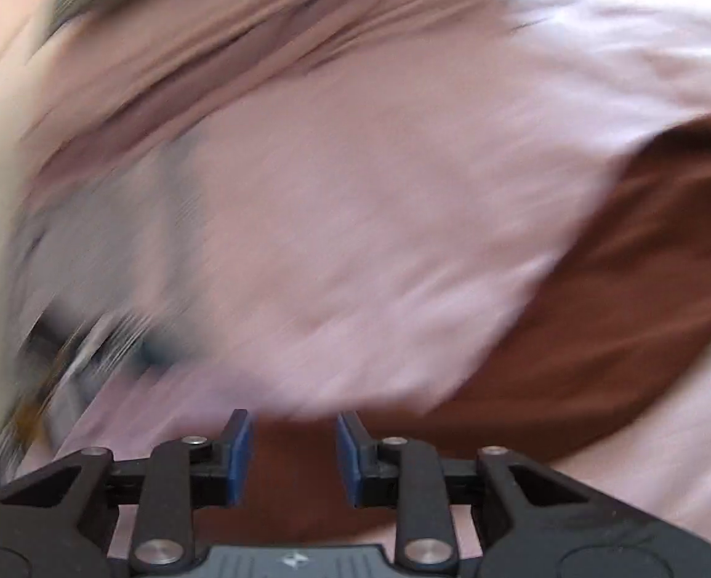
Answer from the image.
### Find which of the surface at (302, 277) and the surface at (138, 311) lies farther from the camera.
Probably the surface at (138, 311).

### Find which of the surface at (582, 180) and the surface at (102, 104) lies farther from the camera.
Probably the surface at (102, 104).

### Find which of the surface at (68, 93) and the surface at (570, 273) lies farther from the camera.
Probably the surface at (68, 93).

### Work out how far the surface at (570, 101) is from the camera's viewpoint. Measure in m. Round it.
Roughly 0.31 metres from the viewpoint.

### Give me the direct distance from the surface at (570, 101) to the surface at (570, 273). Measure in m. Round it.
The distance is about 0.15 metres.

